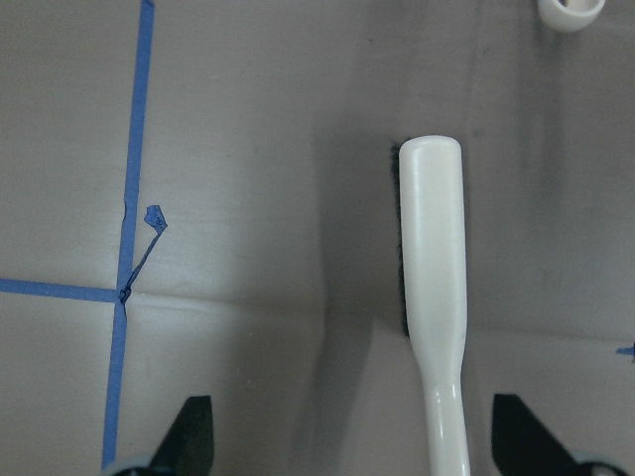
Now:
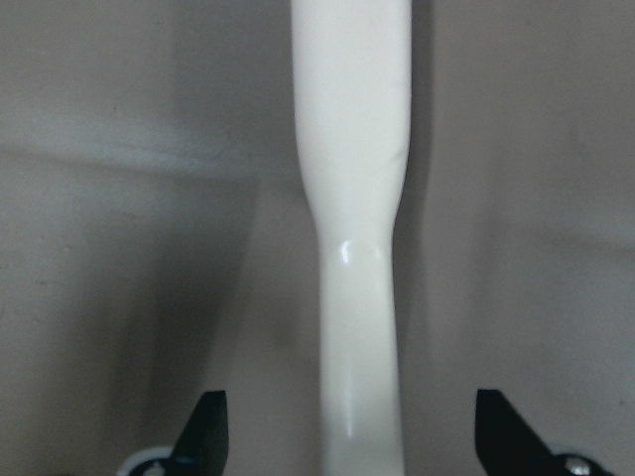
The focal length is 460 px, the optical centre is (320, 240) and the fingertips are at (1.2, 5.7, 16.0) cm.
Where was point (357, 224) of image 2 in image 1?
[443, 375]
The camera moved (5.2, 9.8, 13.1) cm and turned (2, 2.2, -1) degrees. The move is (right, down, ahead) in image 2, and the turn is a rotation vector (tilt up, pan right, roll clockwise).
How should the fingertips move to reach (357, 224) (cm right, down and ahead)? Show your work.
Match in image 1: (443, 375)
Lens distortion: small
Corrected for the turn = (443, 375) rotated by (-2, -2.2, 1) degrees = (423, 393)
Parallax in y = 393 - 224 = 169 px
Pixels from centre = 393 - 240 = 153 px
Depth = (focal length * move down - pixels from centre * move ahead) / parallax = (460 * 9.8 - 153 * 13.1) / 169 = (4508 - 2004.3) / 169 = 2503.7 / 169 = 14.8 cm
Right of the camera = (x - centre x) * depth / focal length = (357 - 320) * 14.8 / 460 = 1.2 cm
Down from the camera = (y - centre y) * depth / focal length = (224 - 240) * 14.8 / 460 = -0.5 cm
From the fingertips = (right, down, depth) - fingertips = (1.2, -0.5, 14.8) - (1.2, 5.7, 16.0) = (0.0, -6.2, -1.2) cm
Between the fingers? no
